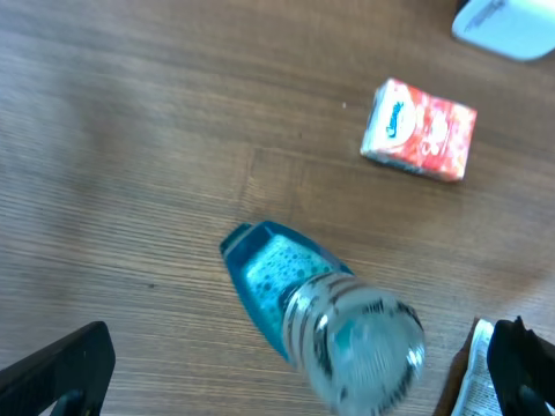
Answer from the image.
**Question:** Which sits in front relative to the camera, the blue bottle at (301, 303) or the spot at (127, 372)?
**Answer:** The blue bottle at (301, 303).

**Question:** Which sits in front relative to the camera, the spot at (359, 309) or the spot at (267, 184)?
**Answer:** The spot at (359, 309).

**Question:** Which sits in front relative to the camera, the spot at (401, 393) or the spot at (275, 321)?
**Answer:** The spot at (401, 393).

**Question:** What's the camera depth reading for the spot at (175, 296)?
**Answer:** 25.0 cm.

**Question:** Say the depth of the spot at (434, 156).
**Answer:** 25.7 cm.

